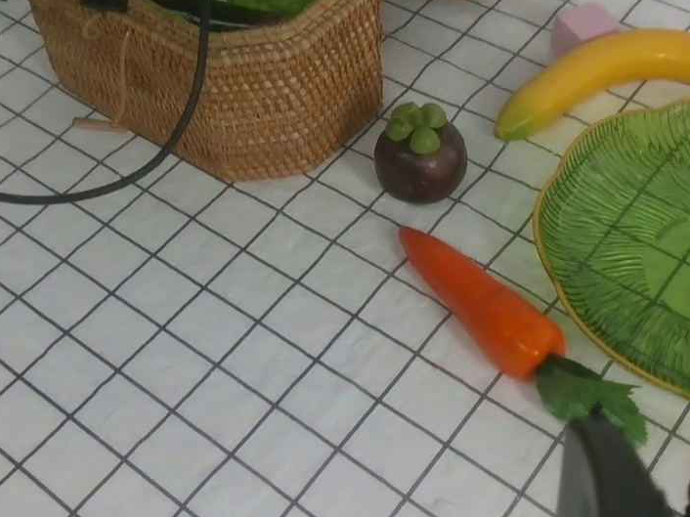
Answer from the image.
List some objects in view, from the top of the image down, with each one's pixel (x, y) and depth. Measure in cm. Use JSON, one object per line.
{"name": "pink block", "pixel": [574, 26], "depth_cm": 67.5}
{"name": "purple mangosteen", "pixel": [420, 157], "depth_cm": 58.3}
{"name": "orange carrot", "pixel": [510, 331], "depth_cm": 51.0}

